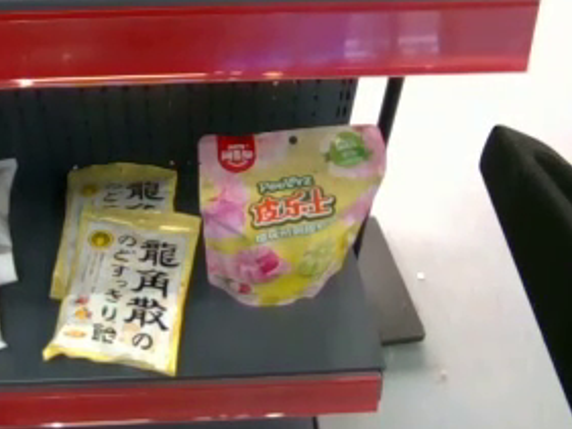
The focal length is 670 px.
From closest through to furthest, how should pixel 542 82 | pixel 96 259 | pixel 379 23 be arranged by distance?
pixel 379 23 < pixel 96 259 < pixel 542 82

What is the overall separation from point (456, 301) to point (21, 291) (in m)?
1.014

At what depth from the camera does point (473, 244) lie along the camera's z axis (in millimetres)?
1604

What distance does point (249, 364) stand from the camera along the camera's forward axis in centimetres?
69.5

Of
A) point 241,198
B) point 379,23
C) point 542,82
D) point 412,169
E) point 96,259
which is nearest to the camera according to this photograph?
point 379,23

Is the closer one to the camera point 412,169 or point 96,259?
point 96,259

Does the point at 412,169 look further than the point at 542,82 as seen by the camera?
No

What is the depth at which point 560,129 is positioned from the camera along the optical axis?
6.457 ft

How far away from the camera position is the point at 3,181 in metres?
0.751

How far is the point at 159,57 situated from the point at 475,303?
126.3 cm

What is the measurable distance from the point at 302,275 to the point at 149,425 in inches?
19.43

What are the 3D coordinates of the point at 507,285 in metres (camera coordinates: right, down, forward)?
(0.456, 0.148, 1.538)

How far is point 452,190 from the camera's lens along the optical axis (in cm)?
172.7

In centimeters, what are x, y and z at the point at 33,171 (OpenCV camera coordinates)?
(-32.3, -5.3, 82.2)

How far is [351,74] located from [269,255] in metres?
0.338

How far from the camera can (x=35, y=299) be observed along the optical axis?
70.3 centimetres

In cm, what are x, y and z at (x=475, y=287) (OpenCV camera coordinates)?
(38.7, 15.2, 152.5)

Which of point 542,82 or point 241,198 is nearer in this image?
point 241,198

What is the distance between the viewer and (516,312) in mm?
1501

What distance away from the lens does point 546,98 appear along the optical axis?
2055 millimetres

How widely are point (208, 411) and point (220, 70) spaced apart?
1.425ft

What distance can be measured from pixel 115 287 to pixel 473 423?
2.836ft

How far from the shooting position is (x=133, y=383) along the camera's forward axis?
0.661m
